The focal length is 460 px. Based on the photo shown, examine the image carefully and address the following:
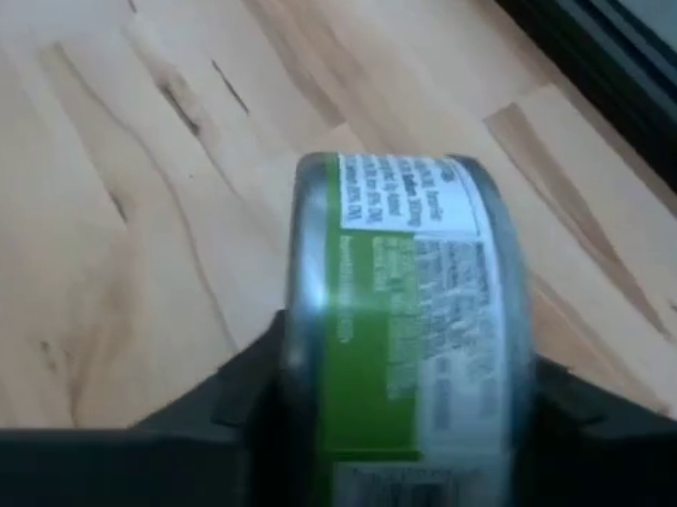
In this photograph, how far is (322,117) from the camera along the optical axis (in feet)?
0.576

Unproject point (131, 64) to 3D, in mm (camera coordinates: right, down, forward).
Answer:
(-80, -73, 176)

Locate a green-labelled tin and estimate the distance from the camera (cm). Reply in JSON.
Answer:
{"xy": [408, 310], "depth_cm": 6.8}

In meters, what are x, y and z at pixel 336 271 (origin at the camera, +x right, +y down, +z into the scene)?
(0.000, 0.003, 0.071)

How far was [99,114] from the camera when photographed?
0.167 m

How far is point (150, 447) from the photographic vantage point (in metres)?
0.034

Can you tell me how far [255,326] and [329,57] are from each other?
114 millimetres

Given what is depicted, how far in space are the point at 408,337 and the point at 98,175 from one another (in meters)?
0.136

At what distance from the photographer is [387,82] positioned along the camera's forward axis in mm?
185

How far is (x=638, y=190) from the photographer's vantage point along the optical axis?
17.7 cm

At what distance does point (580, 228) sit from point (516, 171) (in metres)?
0.031

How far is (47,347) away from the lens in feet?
0.446

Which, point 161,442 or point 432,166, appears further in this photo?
point 432,166

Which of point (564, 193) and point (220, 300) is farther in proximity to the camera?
point (564, 193)

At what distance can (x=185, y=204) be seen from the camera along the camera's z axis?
0.157 m

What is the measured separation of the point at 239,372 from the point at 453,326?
0.114ft

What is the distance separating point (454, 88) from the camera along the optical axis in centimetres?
18.7

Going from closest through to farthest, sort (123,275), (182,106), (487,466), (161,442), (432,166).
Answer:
(161,442) → (487,466) → (432,166) → (123,275) → (182,106)
